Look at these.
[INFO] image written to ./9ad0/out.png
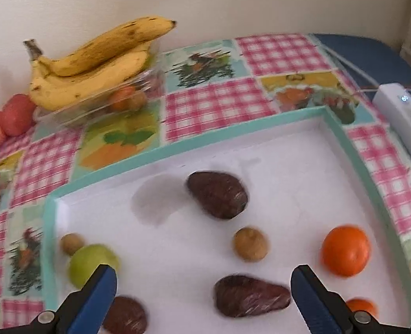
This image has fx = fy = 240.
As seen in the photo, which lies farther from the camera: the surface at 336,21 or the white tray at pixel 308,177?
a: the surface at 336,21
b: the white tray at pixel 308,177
a: the surface at 336,21
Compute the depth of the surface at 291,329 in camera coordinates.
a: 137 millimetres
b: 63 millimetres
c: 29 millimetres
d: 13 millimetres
a: 137 millimetres
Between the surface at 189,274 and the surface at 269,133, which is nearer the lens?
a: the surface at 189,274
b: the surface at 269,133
a: the surface at 189,274
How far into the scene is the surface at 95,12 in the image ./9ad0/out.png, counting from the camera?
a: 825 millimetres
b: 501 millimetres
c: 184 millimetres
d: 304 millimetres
d: 304 millimetres
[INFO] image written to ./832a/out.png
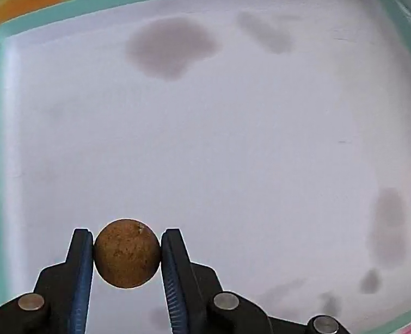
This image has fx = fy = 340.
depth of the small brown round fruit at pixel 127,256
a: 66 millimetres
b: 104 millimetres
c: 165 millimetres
b: 104 millimetres
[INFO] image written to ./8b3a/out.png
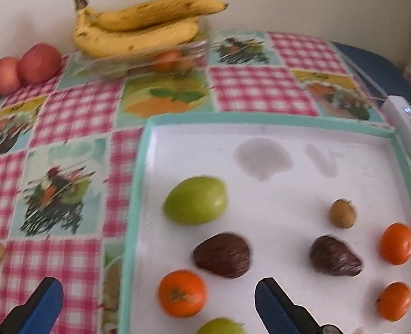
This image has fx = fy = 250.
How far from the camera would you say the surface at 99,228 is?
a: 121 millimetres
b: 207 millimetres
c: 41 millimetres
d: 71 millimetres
b: 207 millimetres
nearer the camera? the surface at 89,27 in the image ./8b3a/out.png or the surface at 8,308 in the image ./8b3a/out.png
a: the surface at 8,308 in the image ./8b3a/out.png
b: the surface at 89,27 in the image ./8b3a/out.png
a: the surface at 8,308 in the image ./8b3a/out.png
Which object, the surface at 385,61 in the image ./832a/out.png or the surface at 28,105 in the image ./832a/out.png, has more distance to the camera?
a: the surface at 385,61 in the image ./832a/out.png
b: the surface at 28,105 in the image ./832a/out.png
a: the surface at 385,61 in the image ./832a/out.png
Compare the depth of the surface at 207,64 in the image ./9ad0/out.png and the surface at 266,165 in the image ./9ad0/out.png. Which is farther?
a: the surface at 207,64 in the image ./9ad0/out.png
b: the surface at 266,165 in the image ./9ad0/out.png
a: the surface at 207,64 in the image ./9ad0/out.png
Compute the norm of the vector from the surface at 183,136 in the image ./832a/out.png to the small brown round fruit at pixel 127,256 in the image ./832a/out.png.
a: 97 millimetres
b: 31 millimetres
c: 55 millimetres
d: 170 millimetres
a: 97 millimetres
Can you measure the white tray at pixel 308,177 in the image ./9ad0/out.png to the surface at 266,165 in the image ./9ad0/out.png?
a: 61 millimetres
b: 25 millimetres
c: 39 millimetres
c: 39 millimetres
